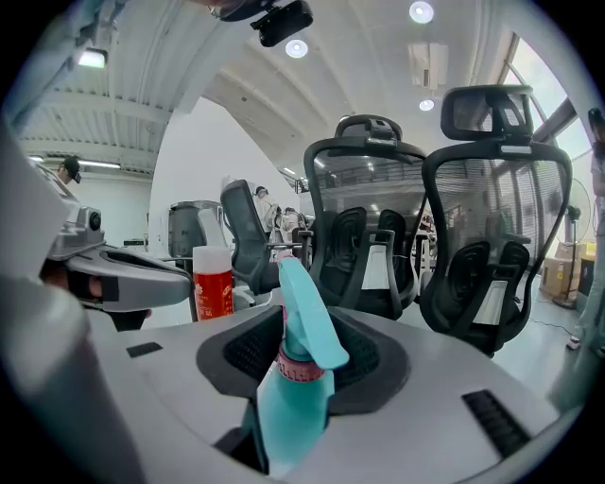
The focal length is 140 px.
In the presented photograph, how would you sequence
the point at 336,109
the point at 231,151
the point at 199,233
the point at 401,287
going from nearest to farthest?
the point at 401,287 < the point at 199,233 < the point at 231,151 < the point at 336,109

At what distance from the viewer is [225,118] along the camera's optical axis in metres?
2.437

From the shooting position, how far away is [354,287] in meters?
0.467

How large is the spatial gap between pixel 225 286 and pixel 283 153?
677.3cm

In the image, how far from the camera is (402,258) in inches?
19.99

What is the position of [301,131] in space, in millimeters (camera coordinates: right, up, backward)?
(-76, 4501, -5198)

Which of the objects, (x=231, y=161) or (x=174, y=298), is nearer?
(x=174, y=298)

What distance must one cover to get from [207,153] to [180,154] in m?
0.729

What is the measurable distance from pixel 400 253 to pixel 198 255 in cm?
63.8

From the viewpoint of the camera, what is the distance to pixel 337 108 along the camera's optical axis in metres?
3.918

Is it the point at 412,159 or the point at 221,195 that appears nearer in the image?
the point at 412,159

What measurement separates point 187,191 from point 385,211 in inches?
97.62

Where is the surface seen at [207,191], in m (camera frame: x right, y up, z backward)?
(-1.680, 0.840, -2.188)

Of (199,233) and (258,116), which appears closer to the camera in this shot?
(199,233)

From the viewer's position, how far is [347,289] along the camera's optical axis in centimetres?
47.9

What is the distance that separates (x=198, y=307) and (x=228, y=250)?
9.9 centimetres

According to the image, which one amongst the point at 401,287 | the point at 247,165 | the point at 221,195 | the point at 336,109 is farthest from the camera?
the point at 336,109

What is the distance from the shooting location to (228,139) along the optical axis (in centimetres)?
259.2

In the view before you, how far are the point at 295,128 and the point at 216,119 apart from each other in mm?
3713

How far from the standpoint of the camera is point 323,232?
544mm

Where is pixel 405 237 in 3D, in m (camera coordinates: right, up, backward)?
(0.412, 0.005, -0.507)

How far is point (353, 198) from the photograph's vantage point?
50.0cm

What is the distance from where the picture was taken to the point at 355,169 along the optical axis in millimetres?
463
